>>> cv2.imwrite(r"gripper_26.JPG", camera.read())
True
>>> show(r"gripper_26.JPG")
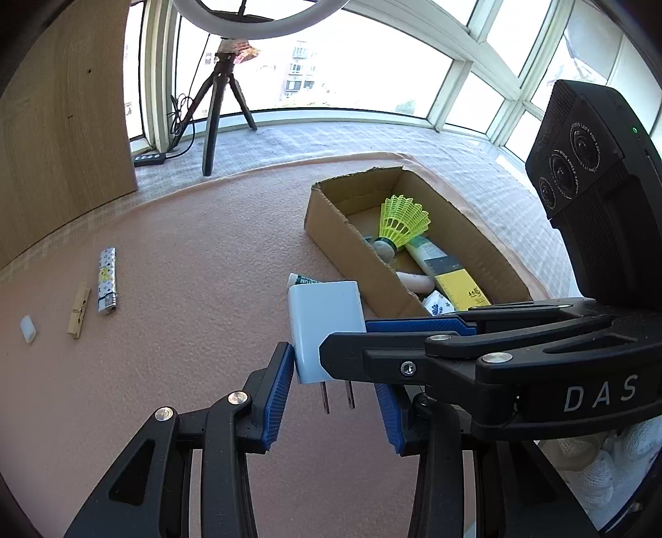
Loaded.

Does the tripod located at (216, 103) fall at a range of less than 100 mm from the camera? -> no
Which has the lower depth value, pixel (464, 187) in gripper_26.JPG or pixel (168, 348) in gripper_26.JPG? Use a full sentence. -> Between pixel (168, 348) in gripper_26.JPG and pixel (464, 187) in gripper_26.JPG, the nearer to the camera turns out to be pixel (168, 348) in gripper_26.JPG.
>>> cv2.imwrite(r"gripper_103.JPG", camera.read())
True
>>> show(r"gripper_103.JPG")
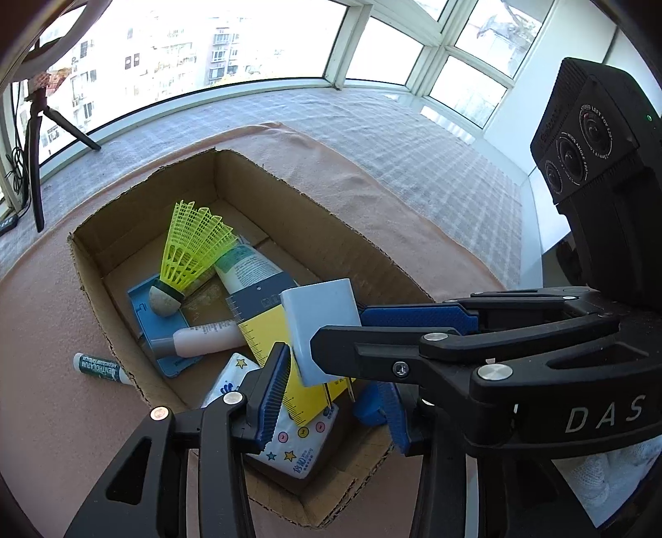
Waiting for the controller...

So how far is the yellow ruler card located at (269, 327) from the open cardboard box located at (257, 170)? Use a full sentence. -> distance from the yellow ruler card located at (269, 327) to the open cardboard box located at (257, 170) is roughly 138 mm
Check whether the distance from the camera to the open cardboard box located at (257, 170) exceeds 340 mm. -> no
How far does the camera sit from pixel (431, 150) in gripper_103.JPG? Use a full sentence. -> The photo places pixel (431, 150) in gripper_103.JPG at a depth of 533 mm.
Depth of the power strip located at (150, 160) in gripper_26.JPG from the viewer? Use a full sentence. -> The estimated depth of the power strip located at (150, 160) in gripper_26.JPG from the camera is 309 mm.
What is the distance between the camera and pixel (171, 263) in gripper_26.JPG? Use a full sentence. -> In camera coordinates, pixel (171, 263) in gripper_26.JPG has a depth of 229 mm.
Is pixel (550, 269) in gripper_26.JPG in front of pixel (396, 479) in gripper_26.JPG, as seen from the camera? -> no
